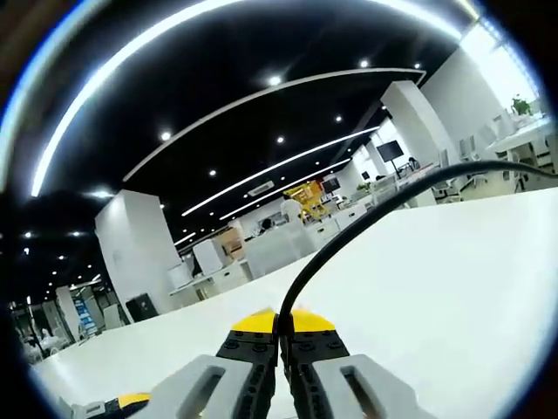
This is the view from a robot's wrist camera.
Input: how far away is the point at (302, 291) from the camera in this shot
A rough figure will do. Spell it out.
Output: thirty-seven centimetres
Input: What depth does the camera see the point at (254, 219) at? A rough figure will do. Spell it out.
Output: four hundred ninety-five centimetres
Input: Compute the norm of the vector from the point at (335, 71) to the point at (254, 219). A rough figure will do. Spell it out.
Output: four hundred one centimetres
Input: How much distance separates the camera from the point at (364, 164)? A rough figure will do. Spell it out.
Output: four hundred ninety-six centimetres
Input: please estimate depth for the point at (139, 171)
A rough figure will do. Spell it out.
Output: two hundred forty-eight centimetres
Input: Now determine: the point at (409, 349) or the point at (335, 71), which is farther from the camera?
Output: the point at (335, 71)
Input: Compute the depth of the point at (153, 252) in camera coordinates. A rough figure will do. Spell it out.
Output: two hundred thirty-one centimetres
